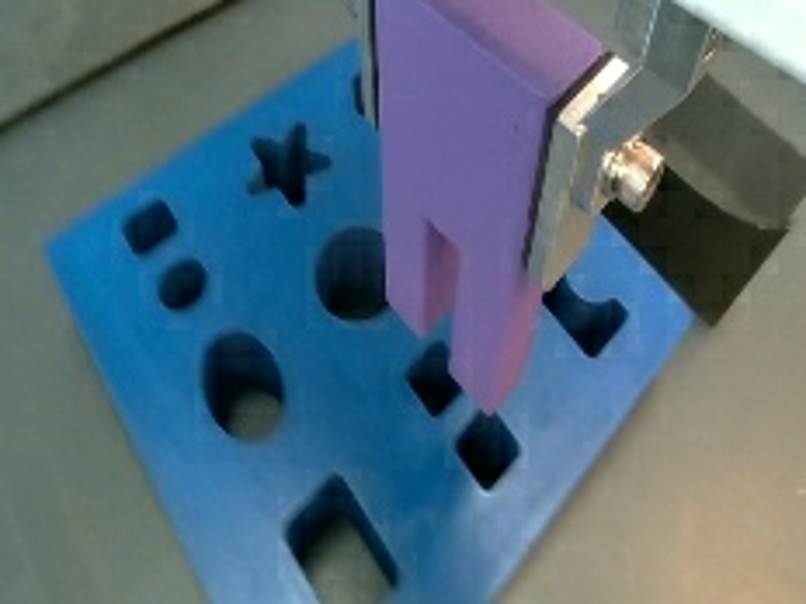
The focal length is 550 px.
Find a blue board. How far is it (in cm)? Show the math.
Position in the image: (244, 265)
Opposite edges: (88, 216), (536, 539)
Apparent span = sqrt((536 - 88)^2 + (539 - 216)^2) = 552 px
Real span ≈ 23.9 cm
Depth = focal length * real span / apparent span = 550 * 23.9 / 552 = 23.8 cm
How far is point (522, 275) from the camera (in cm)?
14.5
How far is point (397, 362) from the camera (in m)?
0.25
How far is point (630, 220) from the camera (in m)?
0.34
